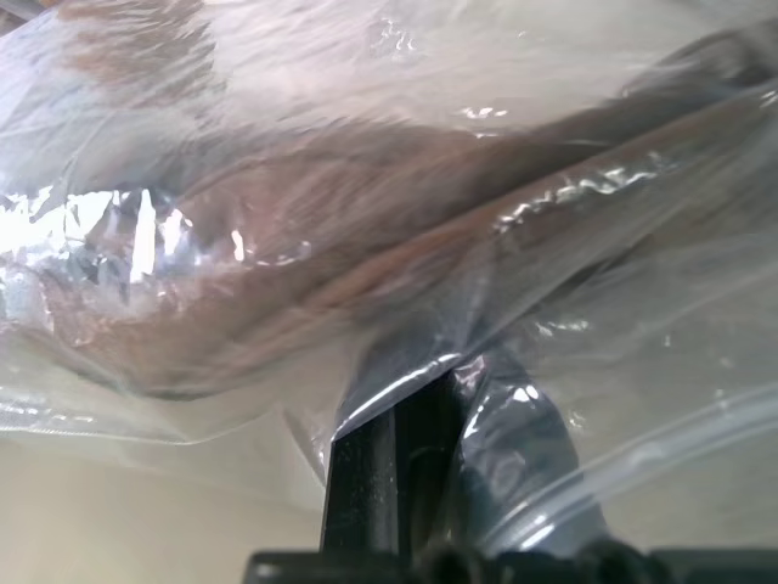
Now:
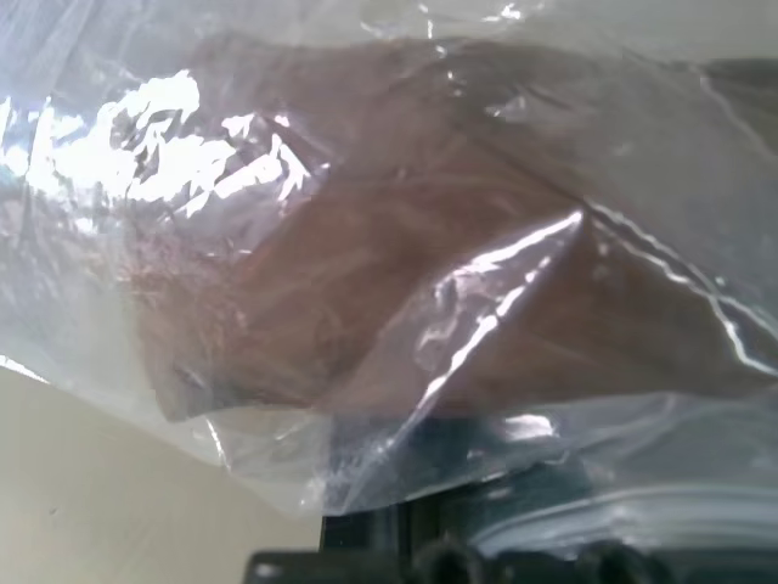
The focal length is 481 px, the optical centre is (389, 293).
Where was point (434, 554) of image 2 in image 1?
on the gripper
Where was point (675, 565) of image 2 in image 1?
on the gripper
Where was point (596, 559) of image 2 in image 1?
on the gripper
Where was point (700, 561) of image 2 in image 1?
on the gripper
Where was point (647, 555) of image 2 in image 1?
on the gripper
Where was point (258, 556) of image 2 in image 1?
on the gripper
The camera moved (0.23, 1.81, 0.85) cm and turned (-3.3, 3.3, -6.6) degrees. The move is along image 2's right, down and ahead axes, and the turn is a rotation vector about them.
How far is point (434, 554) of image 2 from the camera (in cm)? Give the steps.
Same point in image 1: it moves with the camera, so can't triangulate
Depth ≈ 7.8 cm
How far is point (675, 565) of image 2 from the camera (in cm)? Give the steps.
Same point in image 1: it moves with the camera, so can't triangulate
Depth ≈ 7.5 cm
